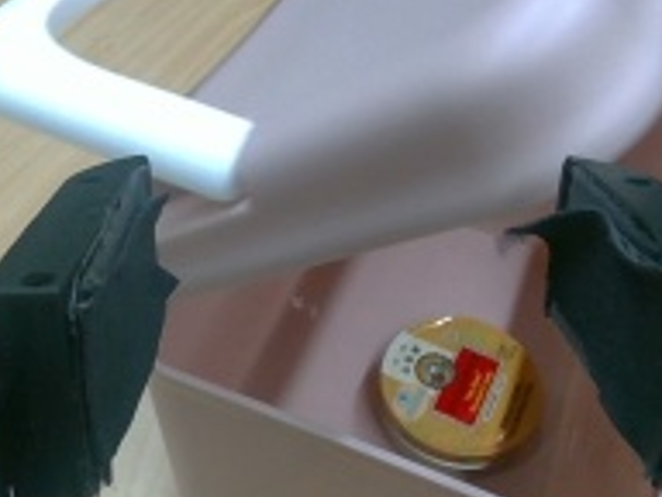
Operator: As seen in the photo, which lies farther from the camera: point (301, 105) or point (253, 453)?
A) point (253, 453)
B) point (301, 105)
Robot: A)
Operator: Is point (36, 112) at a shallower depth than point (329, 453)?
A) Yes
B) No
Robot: A)
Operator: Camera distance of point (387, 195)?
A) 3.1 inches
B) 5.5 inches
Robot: B)
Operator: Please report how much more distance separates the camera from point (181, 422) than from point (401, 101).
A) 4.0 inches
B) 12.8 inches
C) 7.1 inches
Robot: A)
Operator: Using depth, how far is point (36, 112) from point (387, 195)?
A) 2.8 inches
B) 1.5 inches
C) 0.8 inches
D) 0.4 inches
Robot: A)
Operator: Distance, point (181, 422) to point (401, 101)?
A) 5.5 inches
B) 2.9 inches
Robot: A)
